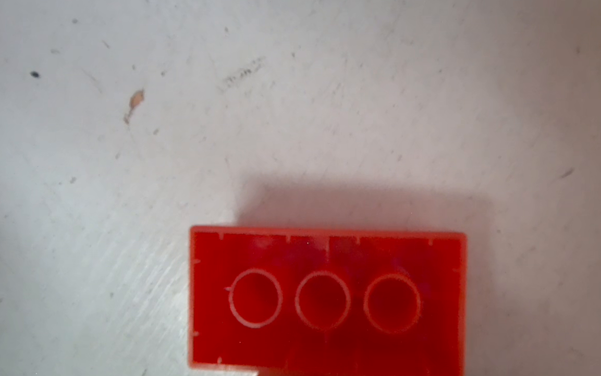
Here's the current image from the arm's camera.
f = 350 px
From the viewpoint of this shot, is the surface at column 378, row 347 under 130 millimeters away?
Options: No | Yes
Yes
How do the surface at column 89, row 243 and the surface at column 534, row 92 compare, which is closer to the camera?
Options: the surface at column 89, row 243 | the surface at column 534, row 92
the surface at column 534, row 92
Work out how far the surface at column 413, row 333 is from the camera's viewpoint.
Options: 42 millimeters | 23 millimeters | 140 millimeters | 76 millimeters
76 millimeters
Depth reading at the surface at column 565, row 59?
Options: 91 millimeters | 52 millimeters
91 millimeters
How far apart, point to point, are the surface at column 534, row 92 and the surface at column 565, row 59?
12 millimeters
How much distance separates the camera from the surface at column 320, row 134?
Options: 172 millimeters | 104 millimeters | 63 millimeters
104 millimeters
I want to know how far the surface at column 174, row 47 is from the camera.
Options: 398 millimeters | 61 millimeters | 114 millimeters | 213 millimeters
114 millimeters
